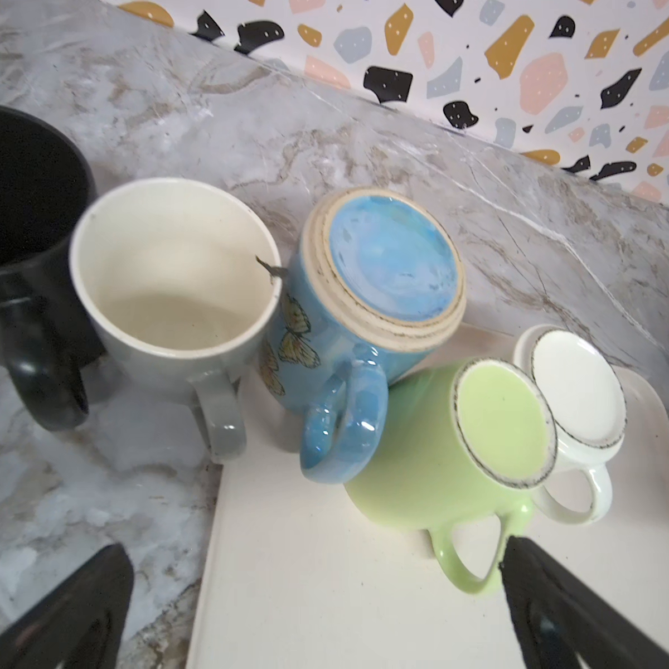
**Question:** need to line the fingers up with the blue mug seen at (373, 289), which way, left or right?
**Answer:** Right.

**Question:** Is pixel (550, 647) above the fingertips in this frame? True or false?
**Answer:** False.

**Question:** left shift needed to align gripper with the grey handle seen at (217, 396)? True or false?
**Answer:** True.

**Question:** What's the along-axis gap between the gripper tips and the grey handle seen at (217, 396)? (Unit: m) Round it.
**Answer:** 0.06 meters.

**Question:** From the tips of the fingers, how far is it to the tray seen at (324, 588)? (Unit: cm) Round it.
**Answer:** 14 centimeters.

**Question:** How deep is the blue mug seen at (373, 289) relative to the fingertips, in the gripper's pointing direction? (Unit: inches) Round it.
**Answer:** 3 inches.

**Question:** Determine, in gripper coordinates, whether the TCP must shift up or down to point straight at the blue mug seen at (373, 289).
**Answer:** Up.

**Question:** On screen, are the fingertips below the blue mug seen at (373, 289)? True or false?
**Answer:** True.

